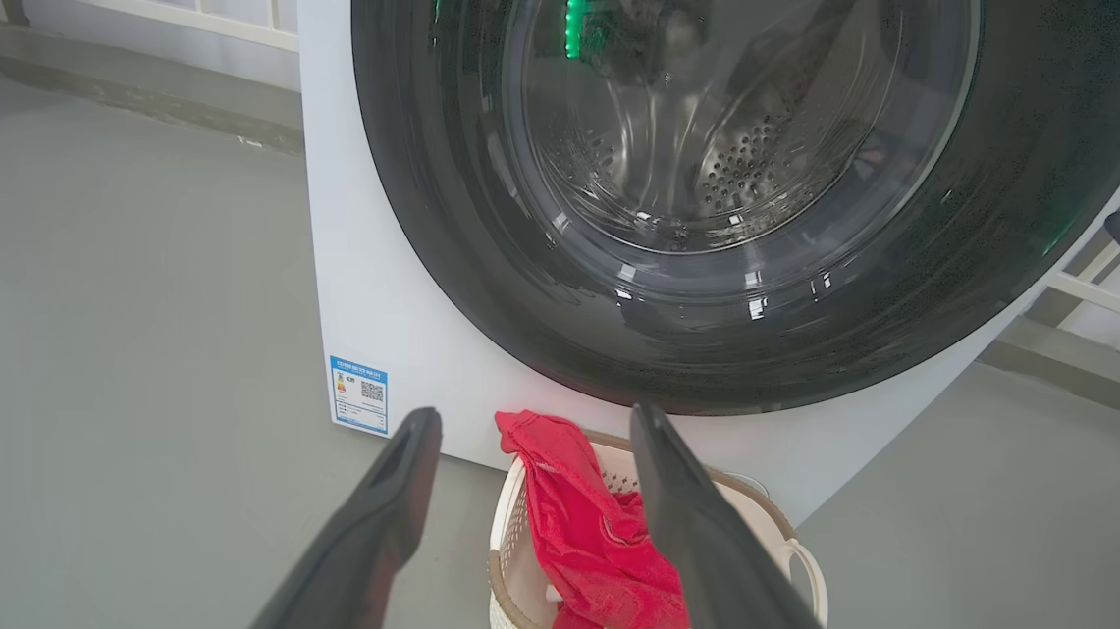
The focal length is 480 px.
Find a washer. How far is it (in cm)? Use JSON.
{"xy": [715, 207], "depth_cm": 37.7}
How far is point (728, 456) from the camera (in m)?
0.499
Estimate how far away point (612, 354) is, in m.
0.401
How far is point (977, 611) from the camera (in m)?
0.589
